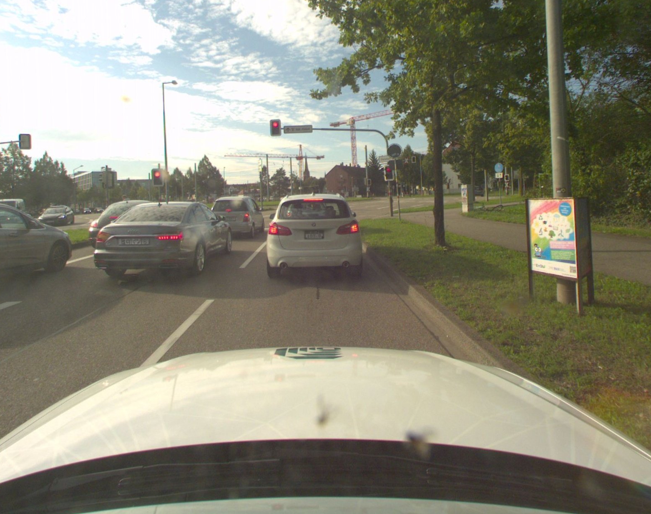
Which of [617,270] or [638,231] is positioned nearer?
[617,270]

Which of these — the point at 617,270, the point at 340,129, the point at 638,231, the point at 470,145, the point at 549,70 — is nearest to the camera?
the point at 549,70

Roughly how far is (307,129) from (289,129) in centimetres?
109

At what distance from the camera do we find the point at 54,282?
24.5 feet

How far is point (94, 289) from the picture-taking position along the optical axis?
22.8 ft

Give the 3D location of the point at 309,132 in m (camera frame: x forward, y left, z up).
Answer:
(23.95, 1.04, 7.52)

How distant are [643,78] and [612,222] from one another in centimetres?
396

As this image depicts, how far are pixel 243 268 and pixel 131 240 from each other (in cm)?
240

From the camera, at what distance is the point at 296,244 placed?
7106mm

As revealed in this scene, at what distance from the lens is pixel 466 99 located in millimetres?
10521

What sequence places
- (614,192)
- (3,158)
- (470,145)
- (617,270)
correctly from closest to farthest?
1. (617,270)
2. (614,192)
3. (470,145)
4. (3,158)

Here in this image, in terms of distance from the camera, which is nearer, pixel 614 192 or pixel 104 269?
pixel 104 269

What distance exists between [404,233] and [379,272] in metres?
5.44

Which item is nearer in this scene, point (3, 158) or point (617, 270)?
point (617, 270)

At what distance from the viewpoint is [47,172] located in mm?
73549

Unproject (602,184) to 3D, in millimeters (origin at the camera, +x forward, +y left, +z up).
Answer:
(11324, -7501, 2011)

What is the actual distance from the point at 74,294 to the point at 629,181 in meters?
12.8

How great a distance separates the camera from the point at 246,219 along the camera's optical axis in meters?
14.5

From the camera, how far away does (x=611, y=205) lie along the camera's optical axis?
37.1 ft

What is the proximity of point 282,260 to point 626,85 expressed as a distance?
1018 cm

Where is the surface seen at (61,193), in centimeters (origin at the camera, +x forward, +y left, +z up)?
(7409, 5100, 1202)

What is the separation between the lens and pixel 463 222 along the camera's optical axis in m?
16.5

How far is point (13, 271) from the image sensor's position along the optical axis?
7251 millimetres
